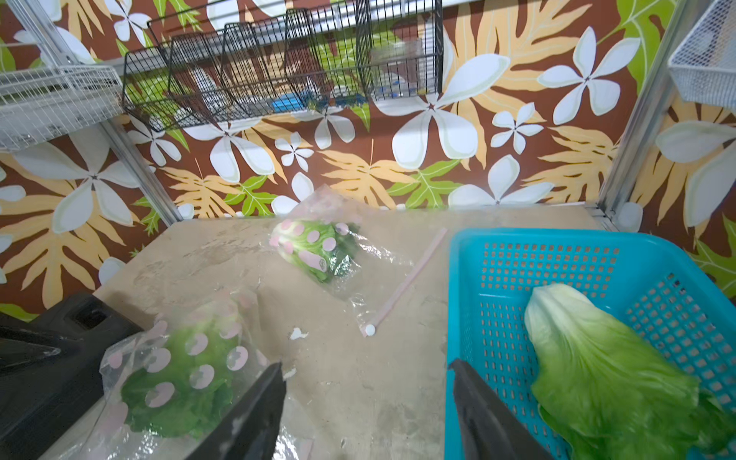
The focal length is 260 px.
**The surface at 192,250 from the teal basket @ 558,242, distance (millimeters)?**
789

**Report the depth value at the teal basket @ 558,242. Give it in millimeters.**
360

**The surface at 309,214 or the loose cabbage @ 604,370, farther from camera?**
surface at 309,214

**Estimate the camera's range to the surface at 192,250. Give it in millimeters.**
673

**So how far away from us is the surface at 492,257 in this picture (millimeters)?**
395

